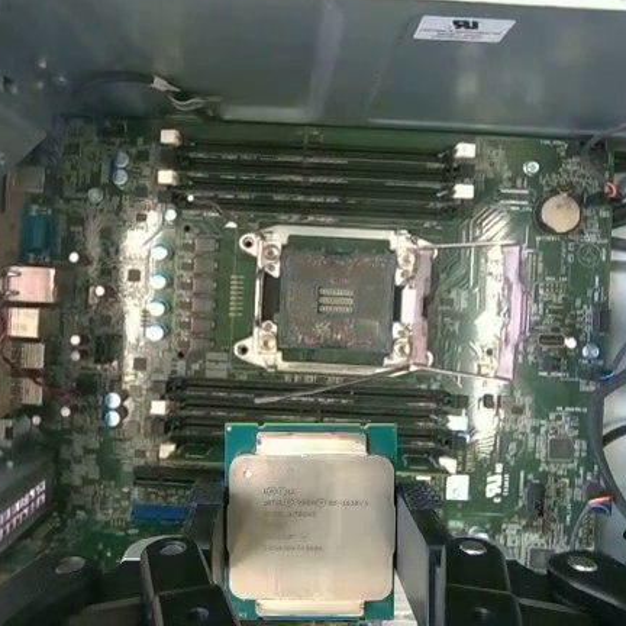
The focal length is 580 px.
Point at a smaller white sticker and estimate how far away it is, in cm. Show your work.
Location: (462, 29)
Edge pixels: (416, 27), (509, 31)
Size in pixels = sqrt((509 - 416)**2 + (31 - 27)**2) = 93 px
Actual size ~ 3.1 cm
Depth = focal length * actual size / size in pixels = 580 * 3.1 / 93 = 19.3 cm
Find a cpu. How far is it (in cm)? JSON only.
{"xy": [310, 531], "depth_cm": 14.4}
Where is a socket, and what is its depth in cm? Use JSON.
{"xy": [336, 297], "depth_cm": 30.0}
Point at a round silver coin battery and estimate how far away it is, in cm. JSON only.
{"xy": [557, 210], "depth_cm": 29.6}
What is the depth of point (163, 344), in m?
0.302
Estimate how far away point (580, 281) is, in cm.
30.1
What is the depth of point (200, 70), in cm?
24.6
